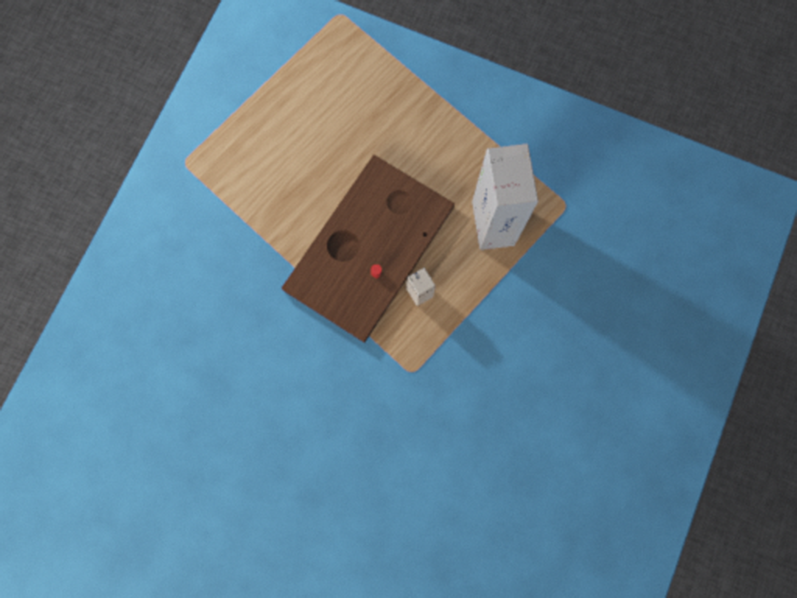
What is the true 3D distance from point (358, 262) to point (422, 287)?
approximately 0.090m
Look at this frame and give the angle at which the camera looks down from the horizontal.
approximately 78 degrees
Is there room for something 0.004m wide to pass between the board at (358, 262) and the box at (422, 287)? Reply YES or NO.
YES
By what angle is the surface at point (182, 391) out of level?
approximately 0 degrees
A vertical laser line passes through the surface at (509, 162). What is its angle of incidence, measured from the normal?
approximately 0 degrees
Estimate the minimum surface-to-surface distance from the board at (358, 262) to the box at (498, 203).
approximately 0.022m
